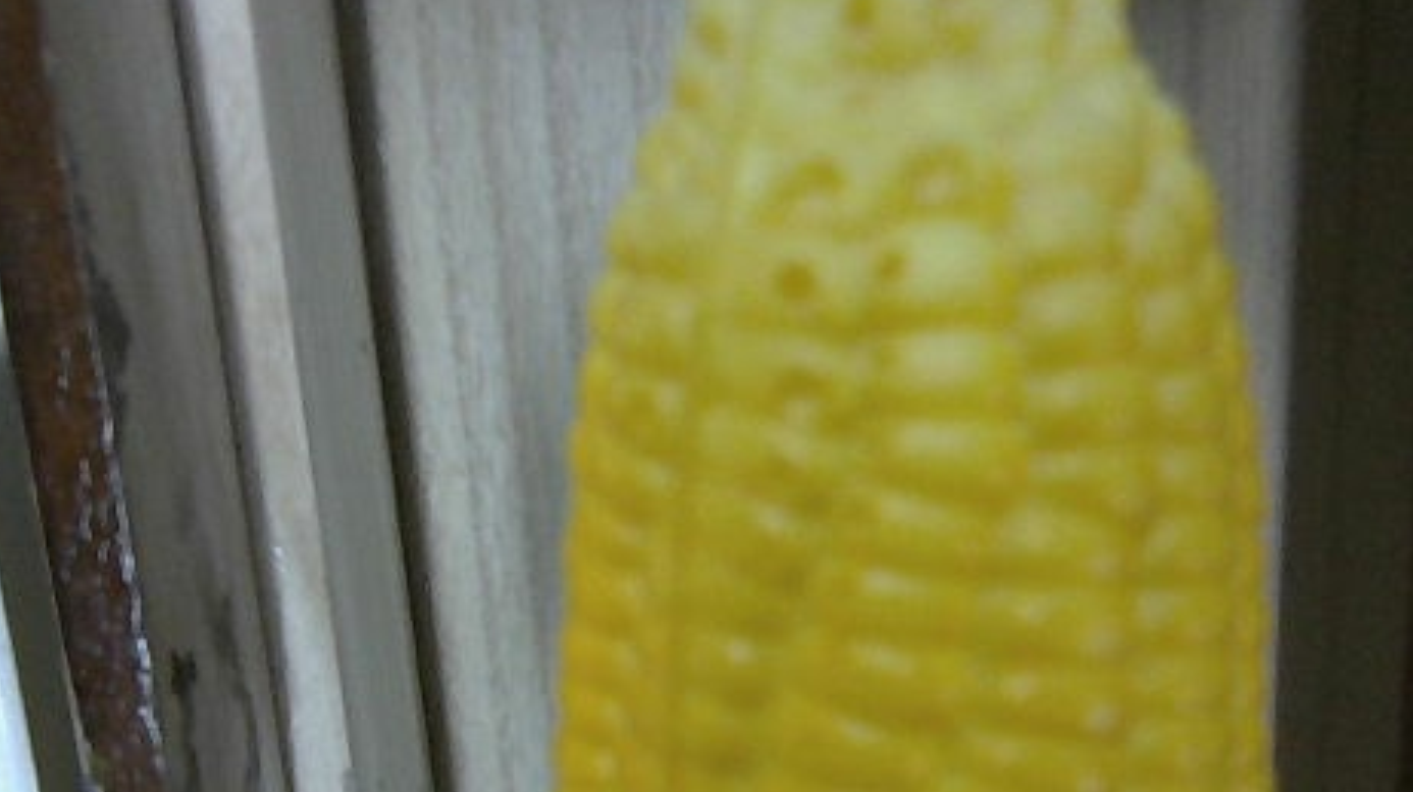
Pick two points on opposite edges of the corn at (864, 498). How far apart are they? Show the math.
Real span ≈ 5.4 cm
Edge pixels: (576, 498), (1261, 498)
Span in pixels = 1261 − 576 = 685 px
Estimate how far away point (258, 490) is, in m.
0.170
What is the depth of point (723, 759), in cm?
10.4
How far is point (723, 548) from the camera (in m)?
0.103
